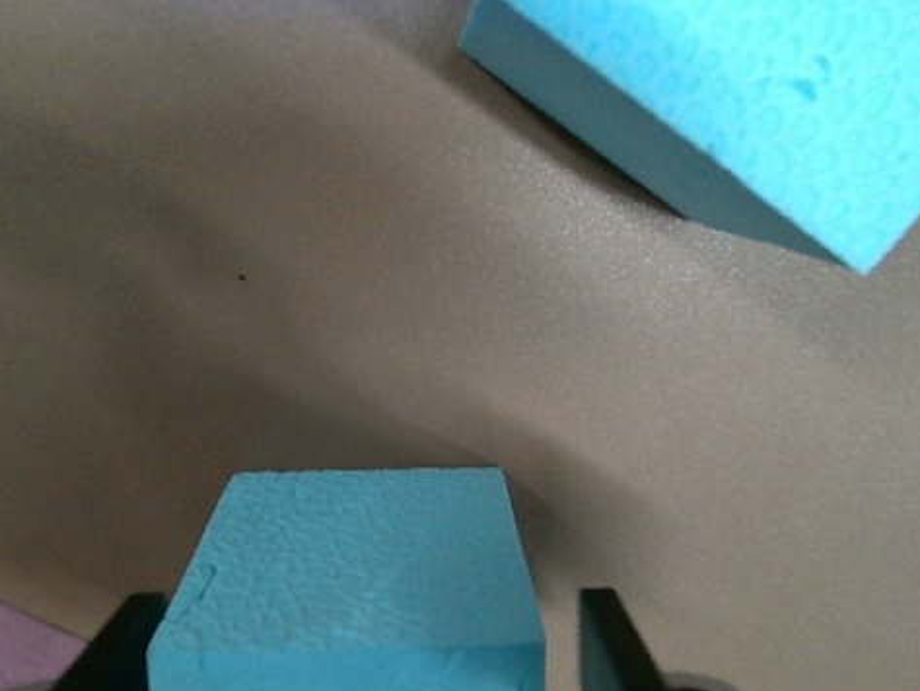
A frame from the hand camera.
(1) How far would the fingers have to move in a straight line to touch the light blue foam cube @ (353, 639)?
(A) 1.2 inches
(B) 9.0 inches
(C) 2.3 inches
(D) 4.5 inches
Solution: C
